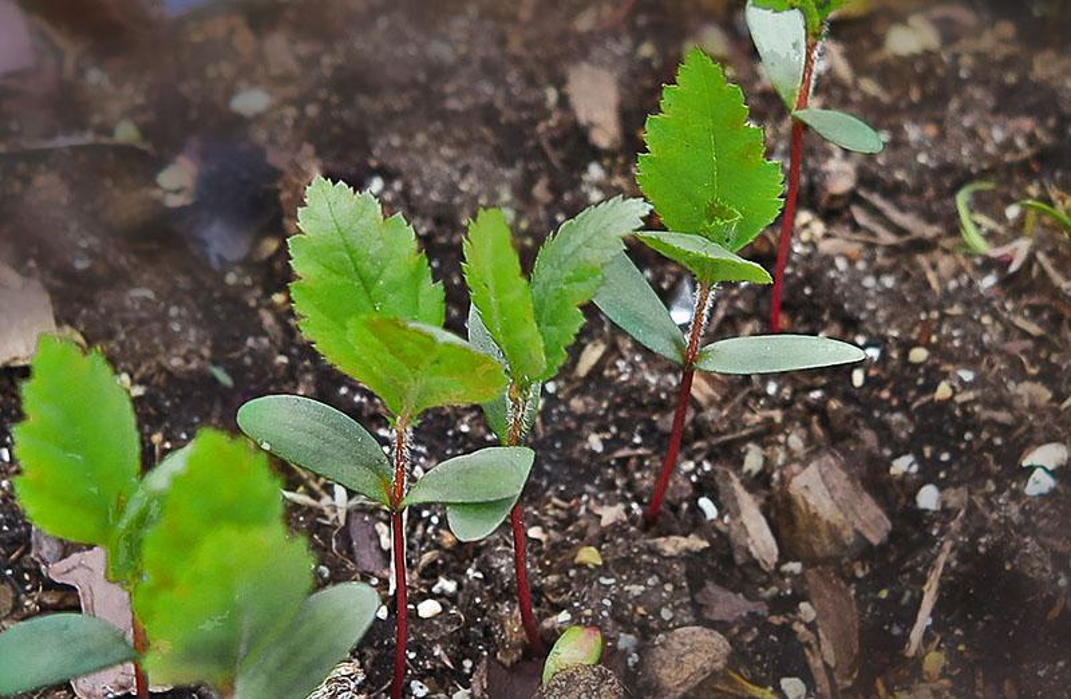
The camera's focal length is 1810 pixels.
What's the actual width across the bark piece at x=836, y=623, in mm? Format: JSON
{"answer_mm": 5}

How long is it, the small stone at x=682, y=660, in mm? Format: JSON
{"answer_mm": 11}

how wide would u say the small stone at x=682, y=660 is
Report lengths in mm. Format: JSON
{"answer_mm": 7}

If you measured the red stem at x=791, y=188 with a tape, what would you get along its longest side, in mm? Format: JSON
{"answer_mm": 37}

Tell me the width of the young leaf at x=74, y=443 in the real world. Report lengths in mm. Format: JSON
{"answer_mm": 11}

